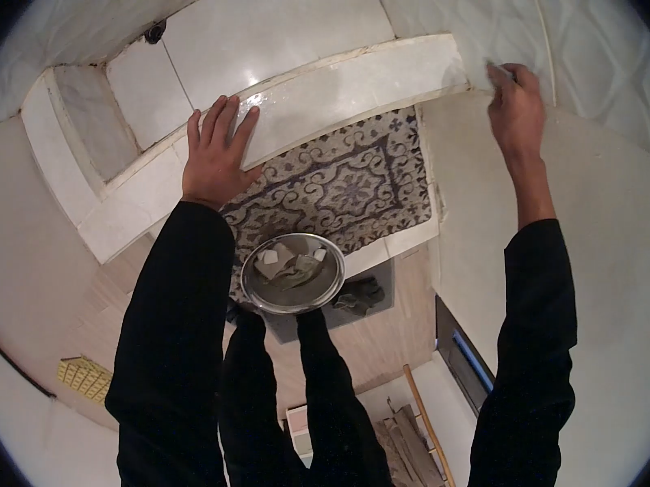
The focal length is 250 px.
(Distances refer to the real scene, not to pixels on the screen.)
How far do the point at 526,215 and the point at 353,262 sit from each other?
1.896 ft

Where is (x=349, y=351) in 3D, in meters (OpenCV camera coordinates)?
(0.130, 0.592, 1.272)

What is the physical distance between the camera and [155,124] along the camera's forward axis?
416mm

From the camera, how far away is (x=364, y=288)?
927 mm

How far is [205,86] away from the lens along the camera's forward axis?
41.1cm

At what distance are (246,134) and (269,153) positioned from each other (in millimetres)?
52

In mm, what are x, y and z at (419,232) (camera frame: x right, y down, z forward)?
(307, -35, 775)

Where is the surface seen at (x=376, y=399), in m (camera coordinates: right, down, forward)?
(0.379, 1.155, 1.568)

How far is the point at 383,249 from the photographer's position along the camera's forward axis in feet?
2.56

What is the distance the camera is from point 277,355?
1.19m

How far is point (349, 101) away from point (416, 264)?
84.9cm

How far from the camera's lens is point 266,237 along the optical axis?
651 mm

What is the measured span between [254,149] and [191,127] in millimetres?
100

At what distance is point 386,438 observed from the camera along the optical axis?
3.983 feet

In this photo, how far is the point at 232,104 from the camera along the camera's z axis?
0.28 meters

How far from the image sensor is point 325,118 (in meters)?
0.33
